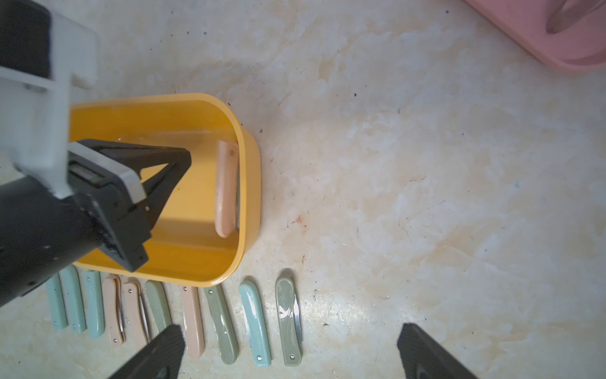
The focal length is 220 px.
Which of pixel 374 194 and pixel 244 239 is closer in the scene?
pixel 244 239

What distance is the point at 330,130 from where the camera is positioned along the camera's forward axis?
9.16 inches

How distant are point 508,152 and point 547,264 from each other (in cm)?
9.6

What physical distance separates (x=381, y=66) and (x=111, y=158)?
236 mm

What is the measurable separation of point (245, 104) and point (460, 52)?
0.684ft

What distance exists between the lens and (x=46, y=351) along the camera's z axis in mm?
341

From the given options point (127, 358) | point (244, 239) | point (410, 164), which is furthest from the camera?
point (127, 358)

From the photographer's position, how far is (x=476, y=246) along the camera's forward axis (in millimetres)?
210

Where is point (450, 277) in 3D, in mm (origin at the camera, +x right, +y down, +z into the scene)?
(140, 78, 215)

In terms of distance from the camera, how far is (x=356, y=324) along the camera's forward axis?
23.7 centimetres

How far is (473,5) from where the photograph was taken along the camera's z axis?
0.645 feet

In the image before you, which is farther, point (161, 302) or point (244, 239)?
point (161, 302)

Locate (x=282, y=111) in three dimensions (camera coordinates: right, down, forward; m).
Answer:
(-0.022, -0.077, 0.243)

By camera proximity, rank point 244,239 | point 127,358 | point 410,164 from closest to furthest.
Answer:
point 244,239
point 410,164
point 127,358

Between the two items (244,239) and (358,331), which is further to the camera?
(358,331)

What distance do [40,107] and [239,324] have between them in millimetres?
256

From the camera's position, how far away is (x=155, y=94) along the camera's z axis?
0.277 metres

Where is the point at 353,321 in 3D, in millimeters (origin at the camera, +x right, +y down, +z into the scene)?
(54, 132, 237)

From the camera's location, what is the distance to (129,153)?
6.38 inches

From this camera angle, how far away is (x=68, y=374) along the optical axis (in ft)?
1.095

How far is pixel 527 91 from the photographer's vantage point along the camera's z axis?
0.643 ft

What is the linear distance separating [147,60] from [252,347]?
354 millimetres

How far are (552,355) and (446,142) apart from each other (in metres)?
0.198
